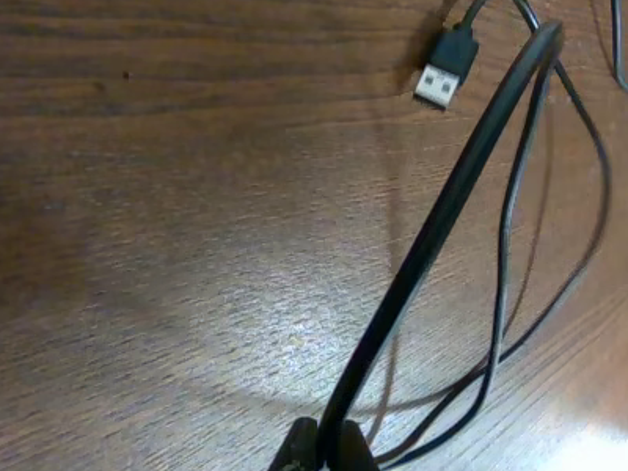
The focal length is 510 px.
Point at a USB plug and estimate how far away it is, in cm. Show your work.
Pixel: (452, 55)
Edge pixels: (429, 102), (467, 27)
Apparent span = sqrt((467 - 429)^2 + (102 - 27)^2) = 84 px
Actual span ≈ 3.0 cm
Depth = focal length * actual span / apparent span = 510 * 3.0 / 84 = 18.2 cm
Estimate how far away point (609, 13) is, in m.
0.30
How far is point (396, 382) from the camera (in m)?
0.19
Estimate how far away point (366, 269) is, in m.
0.17
